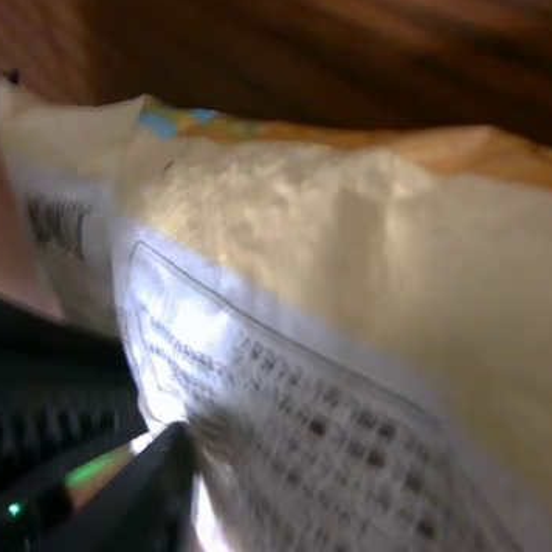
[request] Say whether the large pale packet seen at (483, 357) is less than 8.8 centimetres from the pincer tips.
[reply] yes
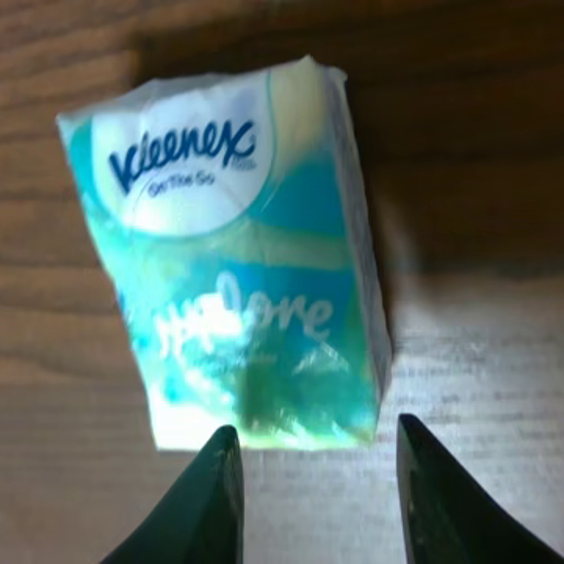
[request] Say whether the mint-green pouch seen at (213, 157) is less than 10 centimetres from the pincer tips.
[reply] yes
